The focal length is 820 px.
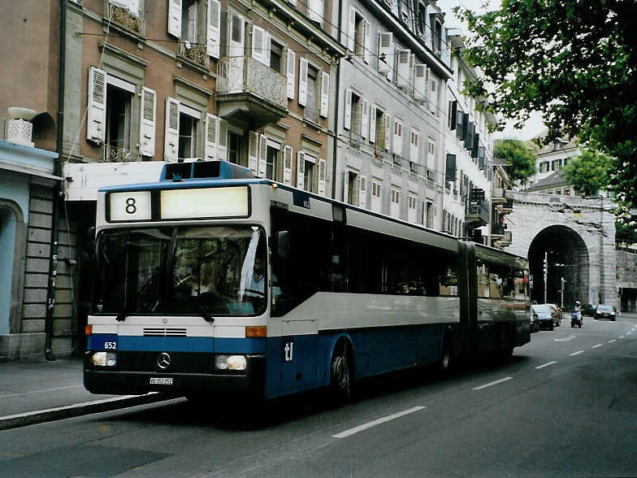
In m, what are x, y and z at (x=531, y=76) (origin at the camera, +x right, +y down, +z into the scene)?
(4.79, -3.64, 18.44)

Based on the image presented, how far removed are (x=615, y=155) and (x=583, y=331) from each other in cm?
2215

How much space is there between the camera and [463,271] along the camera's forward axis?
18.0m

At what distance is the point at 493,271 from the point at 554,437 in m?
11.6

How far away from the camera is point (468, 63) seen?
20.0 meters

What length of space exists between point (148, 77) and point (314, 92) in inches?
411

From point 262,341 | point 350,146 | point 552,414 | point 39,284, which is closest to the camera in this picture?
point 262,341

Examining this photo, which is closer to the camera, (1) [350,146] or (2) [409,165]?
(1) [350,146]

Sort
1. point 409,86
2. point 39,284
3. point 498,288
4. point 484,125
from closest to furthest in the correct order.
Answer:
point 39,284
point 498,288
point 409,86
point 484,125

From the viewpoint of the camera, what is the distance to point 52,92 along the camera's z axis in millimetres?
17264

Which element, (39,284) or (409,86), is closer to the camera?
(39,284)

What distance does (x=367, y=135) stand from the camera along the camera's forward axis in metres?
34.4

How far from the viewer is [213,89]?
23170 millimetres

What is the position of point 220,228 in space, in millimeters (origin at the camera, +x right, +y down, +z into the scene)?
(-1120, -116, 9361)

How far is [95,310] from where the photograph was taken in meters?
9.71

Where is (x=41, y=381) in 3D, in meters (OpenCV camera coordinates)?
(-4.46, 2.30, 13.17)

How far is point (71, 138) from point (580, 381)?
38.5 ft

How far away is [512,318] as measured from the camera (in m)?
22.0

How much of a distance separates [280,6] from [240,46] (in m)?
3.07

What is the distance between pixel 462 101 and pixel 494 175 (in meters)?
20.3

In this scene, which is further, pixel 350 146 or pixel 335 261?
pixel 350 146

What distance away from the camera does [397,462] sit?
745 cm

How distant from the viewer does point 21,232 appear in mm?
16730
